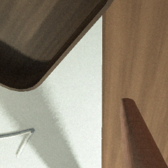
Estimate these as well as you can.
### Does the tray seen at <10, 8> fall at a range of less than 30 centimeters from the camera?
yes

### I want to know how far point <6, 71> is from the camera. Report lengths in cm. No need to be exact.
20 centimeters

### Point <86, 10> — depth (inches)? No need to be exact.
6 inches

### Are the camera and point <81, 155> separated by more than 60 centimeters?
no

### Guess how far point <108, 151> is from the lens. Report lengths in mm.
288 millimeters

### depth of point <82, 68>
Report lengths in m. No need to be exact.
0.20 meters

